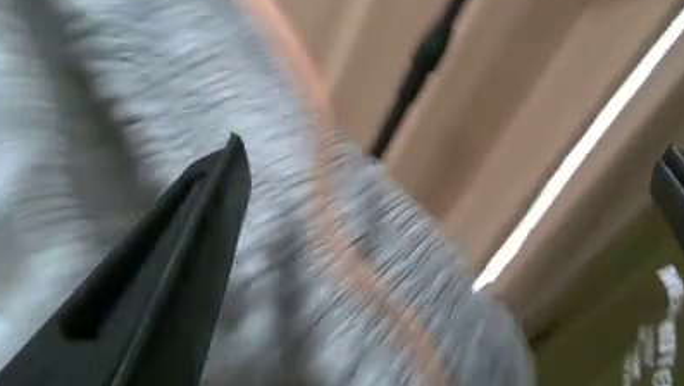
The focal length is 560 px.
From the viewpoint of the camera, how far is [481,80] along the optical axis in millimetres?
668

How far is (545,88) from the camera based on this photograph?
1.990ft

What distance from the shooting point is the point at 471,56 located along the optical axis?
680 mm

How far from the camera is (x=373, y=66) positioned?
80.6cm

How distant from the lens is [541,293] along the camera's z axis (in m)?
0.72

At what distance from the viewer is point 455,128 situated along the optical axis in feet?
2.37

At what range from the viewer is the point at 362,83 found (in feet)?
2.72

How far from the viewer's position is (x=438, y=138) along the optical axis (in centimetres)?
75.5

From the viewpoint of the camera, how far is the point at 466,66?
2.270 ft
